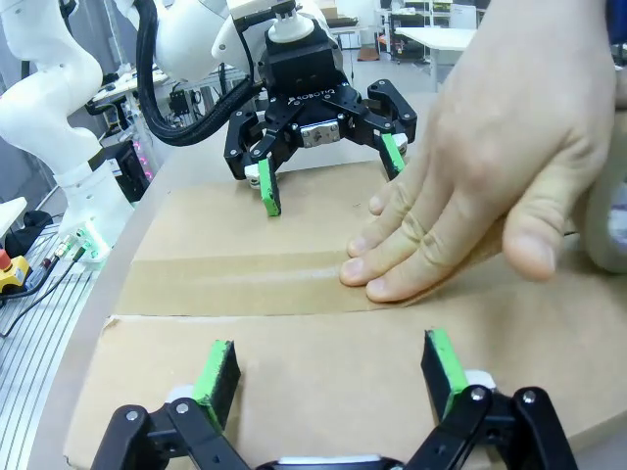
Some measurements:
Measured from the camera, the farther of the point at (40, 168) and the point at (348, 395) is the point at (40, 168).
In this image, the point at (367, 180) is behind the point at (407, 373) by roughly 127 mm.
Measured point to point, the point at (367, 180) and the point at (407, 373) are 165 mm apart.
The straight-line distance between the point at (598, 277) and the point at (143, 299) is 282 mm.
